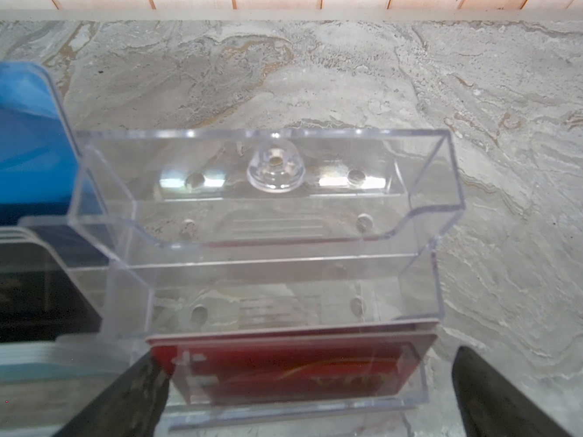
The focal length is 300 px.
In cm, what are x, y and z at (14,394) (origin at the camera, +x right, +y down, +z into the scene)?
(-12.5, 7.5, 14.7)

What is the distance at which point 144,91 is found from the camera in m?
0.201

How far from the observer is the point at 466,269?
16.9 cm

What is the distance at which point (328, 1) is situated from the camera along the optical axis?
0.252 meters

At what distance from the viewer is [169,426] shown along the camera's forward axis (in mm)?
143

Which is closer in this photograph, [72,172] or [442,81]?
[72,172]

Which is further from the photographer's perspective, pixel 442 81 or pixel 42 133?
pixel 442 81

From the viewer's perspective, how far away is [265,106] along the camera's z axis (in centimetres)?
20.0

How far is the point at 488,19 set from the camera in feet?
0.792

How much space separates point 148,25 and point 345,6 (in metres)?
0.168

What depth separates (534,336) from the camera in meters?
0.159

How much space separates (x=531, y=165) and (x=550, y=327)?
0.322 feet

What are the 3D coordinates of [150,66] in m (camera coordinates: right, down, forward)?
(-0.099, -0.101, 0.207)

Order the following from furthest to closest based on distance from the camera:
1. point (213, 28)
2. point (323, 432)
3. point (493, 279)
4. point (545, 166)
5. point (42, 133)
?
1. point (213, 28)
2. point (545, 166)
3. point (493, 279)
4. point (323, 432)
5. point (42, 133)

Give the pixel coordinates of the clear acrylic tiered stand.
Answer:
(272, 211)

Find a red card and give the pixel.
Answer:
(286,366)

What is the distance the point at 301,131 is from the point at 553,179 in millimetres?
173

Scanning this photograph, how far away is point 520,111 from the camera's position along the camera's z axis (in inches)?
7.99

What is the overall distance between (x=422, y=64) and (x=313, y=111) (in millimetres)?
97
